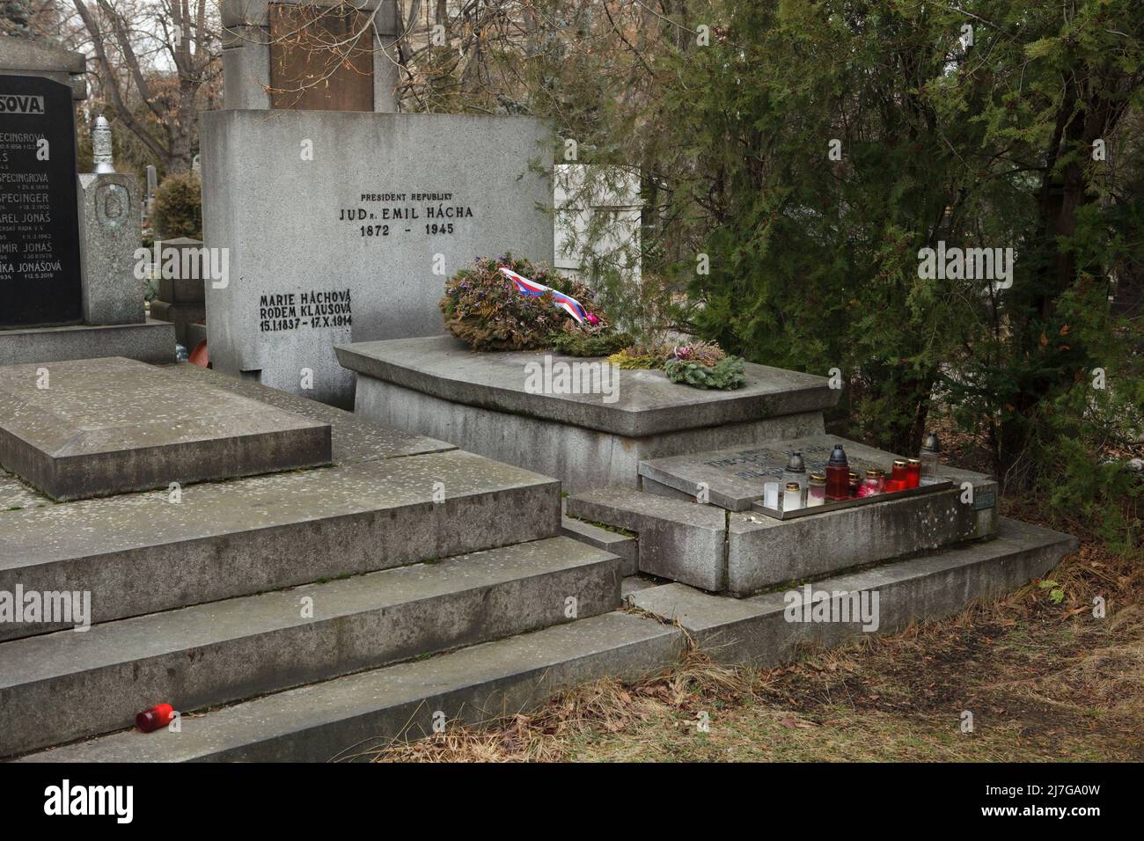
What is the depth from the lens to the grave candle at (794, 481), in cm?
621.1
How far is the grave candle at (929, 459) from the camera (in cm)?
664.1
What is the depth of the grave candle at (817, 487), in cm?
614.8
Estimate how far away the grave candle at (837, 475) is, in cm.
614.5
